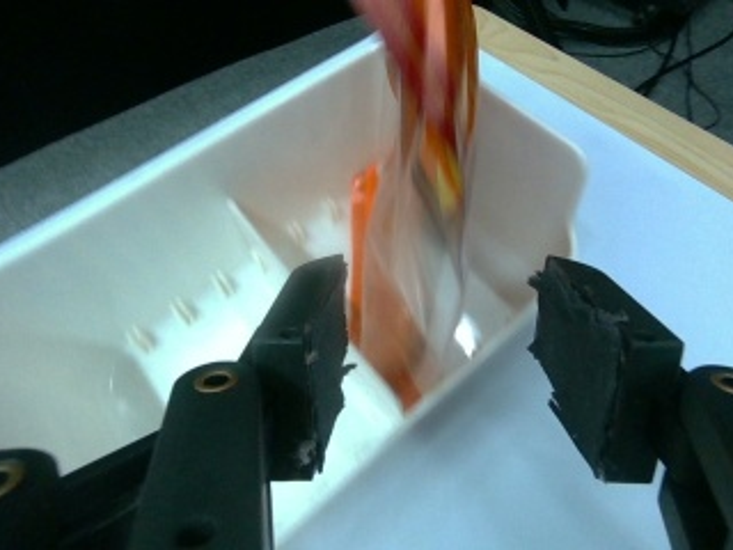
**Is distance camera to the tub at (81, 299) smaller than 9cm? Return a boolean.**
False

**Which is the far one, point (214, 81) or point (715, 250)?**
Point (214, 81).

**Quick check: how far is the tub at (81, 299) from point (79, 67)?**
103.6cm.

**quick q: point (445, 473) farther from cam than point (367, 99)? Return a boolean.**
False

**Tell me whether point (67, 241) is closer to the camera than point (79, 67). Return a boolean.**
True

